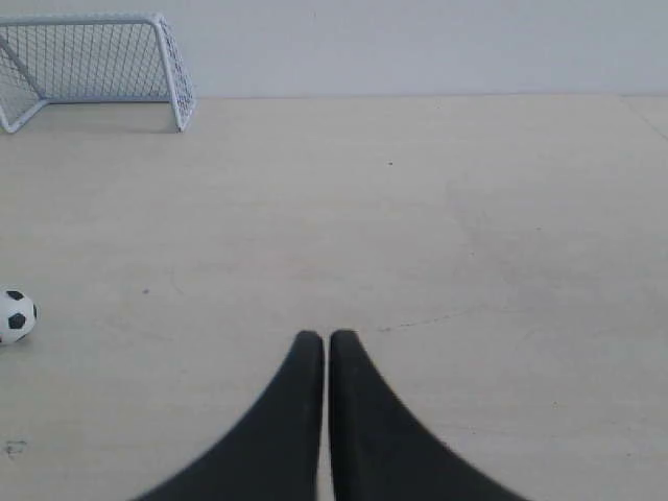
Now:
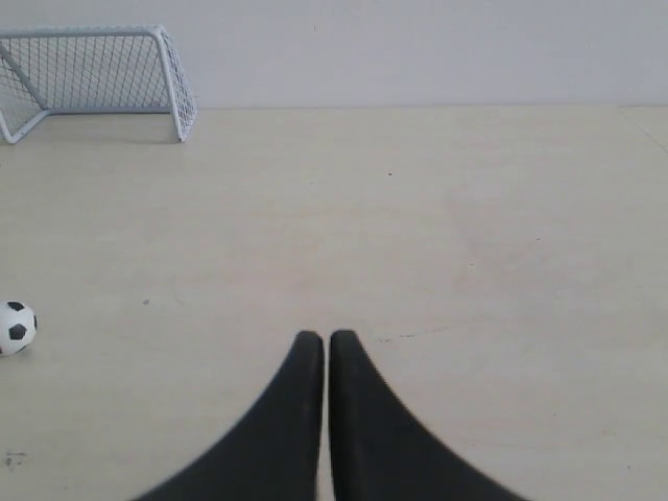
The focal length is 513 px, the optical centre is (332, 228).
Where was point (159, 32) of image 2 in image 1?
[157, 20]
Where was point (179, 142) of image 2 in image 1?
[178, 131]
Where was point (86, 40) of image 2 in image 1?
[83, 28]
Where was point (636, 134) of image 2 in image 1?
[638, 123]
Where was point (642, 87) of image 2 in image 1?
[645, 76]
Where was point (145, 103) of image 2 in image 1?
[144, 93]
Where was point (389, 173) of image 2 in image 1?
[390, 163]
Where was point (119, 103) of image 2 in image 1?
[118, 93]
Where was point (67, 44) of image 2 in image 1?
[65, 32]
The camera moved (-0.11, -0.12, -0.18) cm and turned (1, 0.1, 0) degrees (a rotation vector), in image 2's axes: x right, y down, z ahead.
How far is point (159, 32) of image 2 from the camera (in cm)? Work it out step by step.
Match in image 1: (157, 20)
Lens distortion: small
Corrected for the turn = (157, 20) rotated by (-1, -0.1, 0) degrees = (157, 30)
Parallax in x = 157 - 159 = -2 px, too small to triangulate
Estimated depth ~ 51.8 cm
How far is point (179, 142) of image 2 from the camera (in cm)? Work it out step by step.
Match in image 1: (178, 131)
Lens distortion: small
Corrected for the turn = (178, 131) rotated by (-1, -0.1, 0) degrees = (178, 140)
Parallax in y = 140 - 142 = -2 px, too small to triangulate
Estimated depth ~ 58.7 cm
